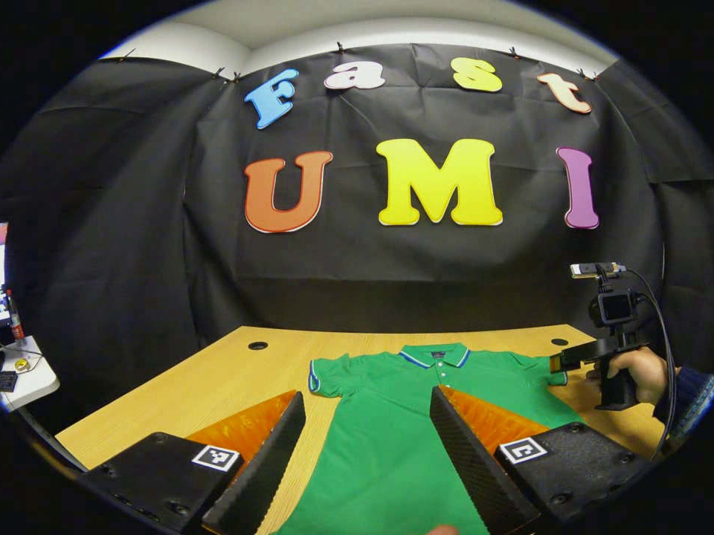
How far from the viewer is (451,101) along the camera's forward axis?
19.93 inches

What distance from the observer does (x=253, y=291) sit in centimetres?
70.0

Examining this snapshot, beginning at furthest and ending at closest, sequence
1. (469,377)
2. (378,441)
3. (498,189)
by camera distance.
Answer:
1. (498,189)
2. (469,377)
3. (378,441)

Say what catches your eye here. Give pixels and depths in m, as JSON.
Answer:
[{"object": "tabletop", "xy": [222, 379], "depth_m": 0.341}]

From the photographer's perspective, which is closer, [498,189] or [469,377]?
[469,377]

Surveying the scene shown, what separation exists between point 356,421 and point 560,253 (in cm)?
75.9

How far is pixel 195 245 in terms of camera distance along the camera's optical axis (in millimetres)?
696

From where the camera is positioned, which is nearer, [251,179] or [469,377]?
[469,377]

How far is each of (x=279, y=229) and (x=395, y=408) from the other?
0.587 meters

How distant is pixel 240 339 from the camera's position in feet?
1.771

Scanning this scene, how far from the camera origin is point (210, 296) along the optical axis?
729 millimetres

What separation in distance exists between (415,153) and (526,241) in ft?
1.399

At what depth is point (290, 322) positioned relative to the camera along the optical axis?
0.699 metres

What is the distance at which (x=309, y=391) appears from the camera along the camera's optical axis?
0.336 metres

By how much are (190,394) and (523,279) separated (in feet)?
2.829

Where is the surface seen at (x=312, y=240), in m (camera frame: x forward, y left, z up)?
(0.650, 0.125, 0.086)

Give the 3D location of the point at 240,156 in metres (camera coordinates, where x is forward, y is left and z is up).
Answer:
(0.643, 0.390, 0.417)

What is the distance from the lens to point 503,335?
1.737 ft
